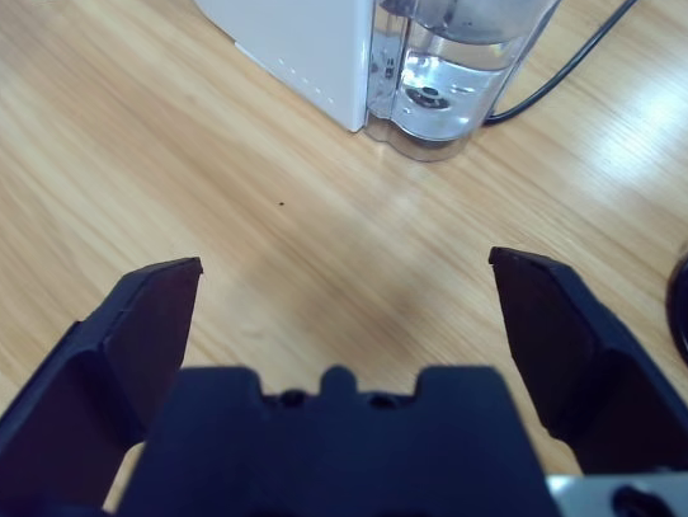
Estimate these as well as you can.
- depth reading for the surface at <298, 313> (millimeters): 241
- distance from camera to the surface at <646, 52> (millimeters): 305
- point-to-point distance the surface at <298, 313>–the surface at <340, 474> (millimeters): 200
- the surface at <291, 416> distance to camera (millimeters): 50
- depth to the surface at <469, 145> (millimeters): 279
